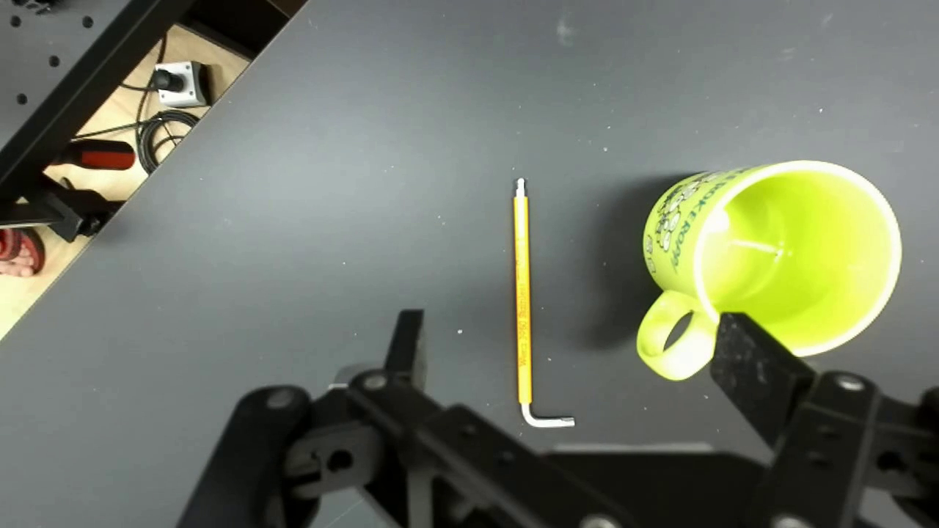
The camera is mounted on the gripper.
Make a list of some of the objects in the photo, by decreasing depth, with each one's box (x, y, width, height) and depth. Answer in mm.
- coiled black cable: [136, 110, 63, 64], 1108 mm
- grey emergency stop box: [155, 61, 54, 47], 1071 mm
- red screwdriver handle: [52, 139, 84, 31], 464 mm
- yellow hex key: [514, 178, 61, 250], 334 mm
- yellow-green mug: [637, 161, 265, 219], 282 mm

